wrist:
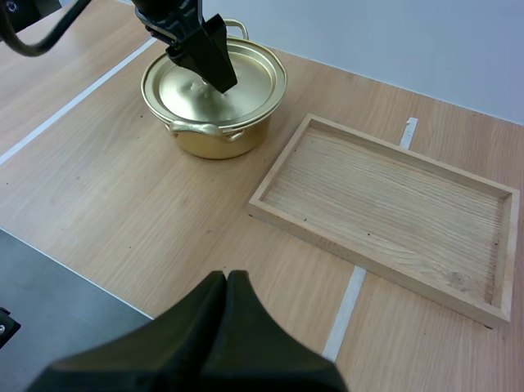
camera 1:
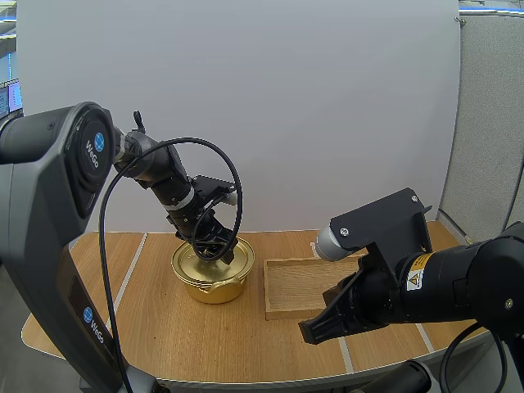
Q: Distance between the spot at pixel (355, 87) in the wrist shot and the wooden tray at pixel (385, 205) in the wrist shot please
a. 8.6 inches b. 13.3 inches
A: a
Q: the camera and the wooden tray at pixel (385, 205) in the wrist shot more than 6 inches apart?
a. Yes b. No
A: a
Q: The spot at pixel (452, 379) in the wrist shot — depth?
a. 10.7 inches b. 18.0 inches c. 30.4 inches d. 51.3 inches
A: a
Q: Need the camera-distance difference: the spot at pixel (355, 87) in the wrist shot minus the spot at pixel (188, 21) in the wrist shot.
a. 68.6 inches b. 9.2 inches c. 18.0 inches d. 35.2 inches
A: b
